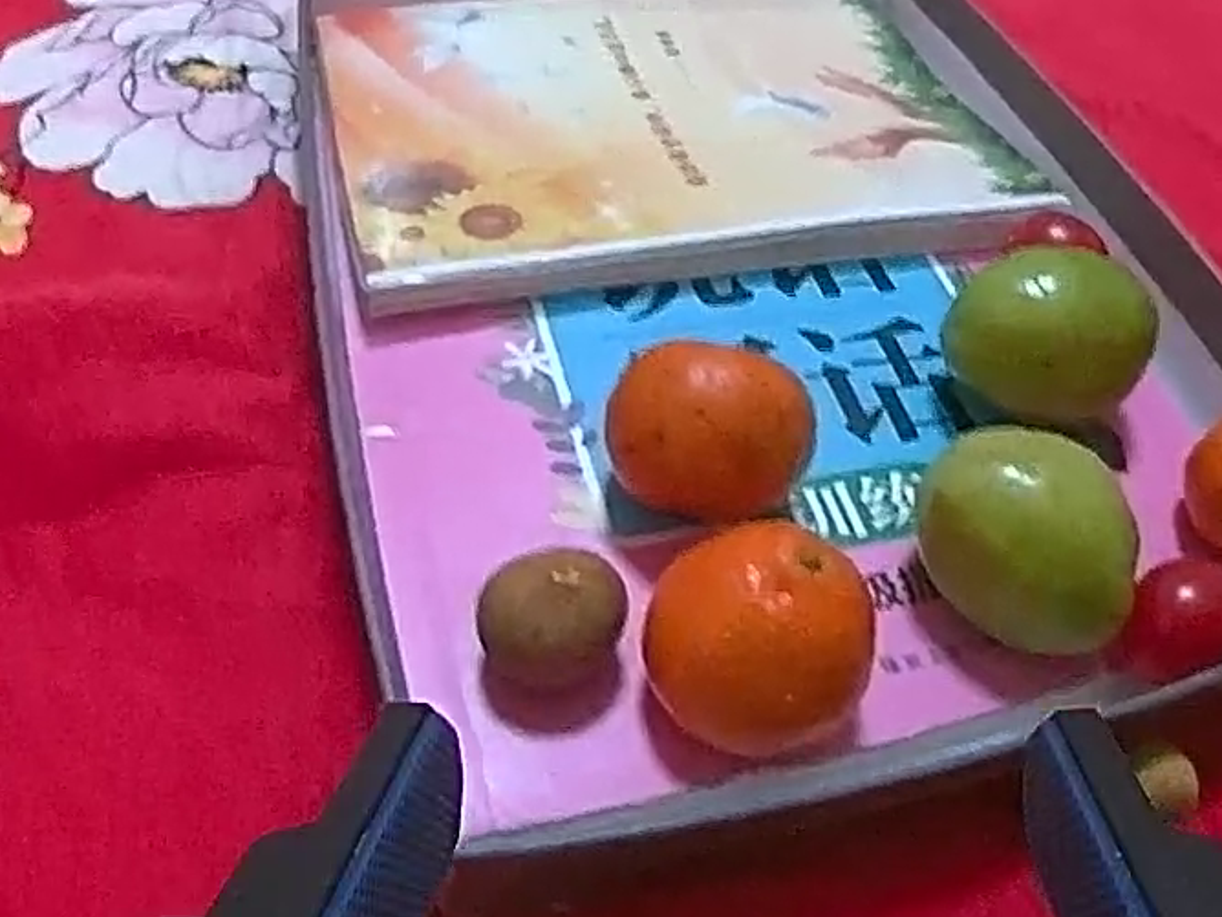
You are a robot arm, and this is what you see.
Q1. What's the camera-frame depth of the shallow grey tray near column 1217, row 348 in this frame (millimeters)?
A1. Depth: 292 mm.

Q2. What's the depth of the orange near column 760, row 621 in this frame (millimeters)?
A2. Depth: 184 mm.

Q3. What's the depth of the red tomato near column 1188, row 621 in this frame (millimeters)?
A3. Depth: 216 mm.

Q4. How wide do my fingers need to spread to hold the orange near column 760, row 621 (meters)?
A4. The orange near column 760, row 621: about 0.040 m.

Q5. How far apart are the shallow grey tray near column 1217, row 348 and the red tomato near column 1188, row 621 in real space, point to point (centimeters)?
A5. That's roughly 10.5 cm.

